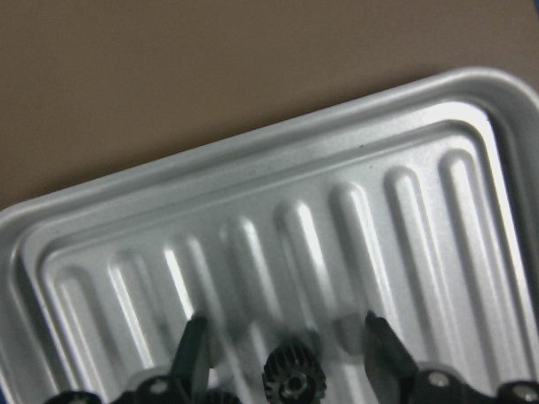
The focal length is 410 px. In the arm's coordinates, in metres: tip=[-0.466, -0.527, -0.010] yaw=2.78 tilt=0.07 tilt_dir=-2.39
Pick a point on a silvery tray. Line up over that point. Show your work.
Silvery tray: pixel (237, 173)
Where the gripper would land: (286, 339)
Offset right in the picture ≈ -0.017 m
Offset up in the picture ≈ 0.064 m
Picture right, in the arm's axes = (cos(yaw), sin(yaw)) = (cos(2.78), sin(2.78)) = (-0.935, 0.354)
Picture up, in the arm's axes = (-sin(yaw), cos(yaw)) = (-0.354, -0.935)
Move = offset right · picture right + offset up · picture up = -0.017 · (-0.935, 0.354) + 0.064 · (-0.354, -0.935) = (-0.007, -0.066) m
Goal = tip + move = (-0.466, -0.527) + (-0.007, -0.066) = (-0.473, -0.593) m
Length of the move = √((-0.007)² + (-0.066)²) = 0.066 m
Lined up to begin with (within 0.02 m)? 0.066 ≥ 0.02, so no
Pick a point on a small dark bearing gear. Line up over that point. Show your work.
Small dark bearing gear: pixel (294, 380)
Where the gripper would land: (286, 339)
Offset right in the picture ≈ 0.001 m
Offset up in the picture ≈ -0.009 m
Picture right, in the arm's axes = (cos(yaw), sin(yaw)) = (cos(2.78), sin(2.78)) = (-0.935, 0.354)
Picture up, in the arm's axes = (-sin(yaw), cos(yaw)) = (-0.354, -0.935)
Move = offset right · picture right + offset up · picture up = 0.001 · (-0.935, 0.354) + (-0.009) · (-0.354, -0.935) = (0.002, 0.009) m
Goal = tip + move = (-0.466, -0.527) + (0.002, 0.009) = (-0.464, -0.518) m
Length of the move = √(0.002² + 0.009²) = 0.009 m
Lined up to begin with (within 0.02 m)? 0.009 < 0.02, so yes
